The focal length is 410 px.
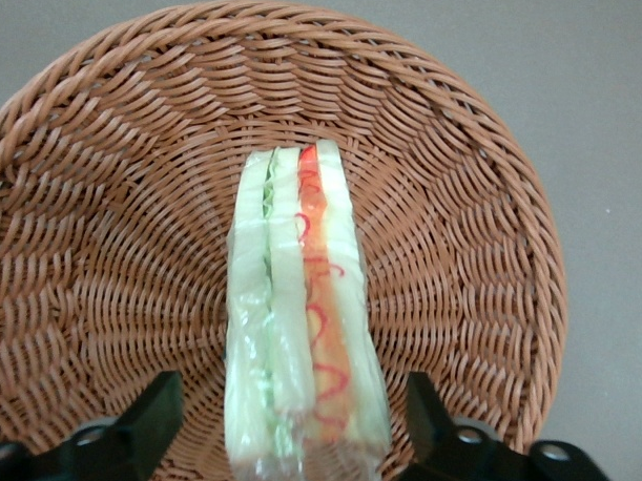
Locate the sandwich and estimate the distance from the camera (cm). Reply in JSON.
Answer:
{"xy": [299, 329], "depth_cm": 12.8}

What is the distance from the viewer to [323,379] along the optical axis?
121mm

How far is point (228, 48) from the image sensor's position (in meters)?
0.183

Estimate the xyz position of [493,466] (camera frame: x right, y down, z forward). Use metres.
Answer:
(0.042, 0.055, 0.097)

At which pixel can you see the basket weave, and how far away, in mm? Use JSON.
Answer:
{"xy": [115, 234], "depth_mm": 226}

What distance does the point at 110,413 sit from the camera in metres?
0.233

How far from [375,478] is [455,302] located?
125 mm

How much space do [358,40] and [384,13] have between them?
6.6 cm

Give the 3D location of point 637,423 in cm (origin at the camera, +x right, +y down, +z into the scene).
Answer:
(20.9, 12.1, 26.3)

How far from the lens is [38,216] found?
0.666 feet

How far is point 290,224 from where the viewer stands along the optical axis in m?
0.154

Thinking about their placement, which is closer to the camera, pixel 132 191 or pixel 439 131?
pixel 439 131

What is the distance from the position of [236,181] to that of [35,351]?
13.8 centimetres

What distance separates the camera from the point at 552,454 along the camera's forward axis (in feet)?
0.308

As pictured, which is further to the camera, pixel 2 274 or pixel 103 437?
pixel 2 274

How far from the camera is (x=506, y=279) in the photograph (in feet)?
0.676

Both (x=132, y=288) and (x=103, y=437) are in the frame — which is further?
(x=132, y=288)

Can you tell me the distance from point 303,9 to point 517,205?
0.129m

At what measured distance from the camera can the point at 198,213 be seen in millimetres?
226
